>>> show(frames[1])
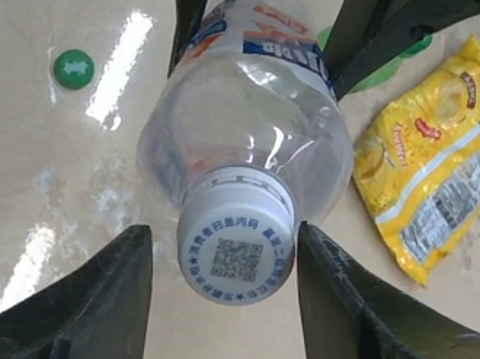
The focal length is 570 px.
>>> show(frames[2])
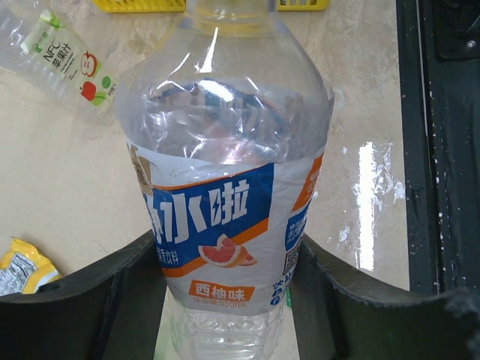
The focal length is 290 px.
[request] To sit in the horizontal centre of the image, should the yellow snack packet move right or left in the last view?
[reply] right
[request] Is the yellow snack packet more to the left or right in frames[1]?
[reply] right
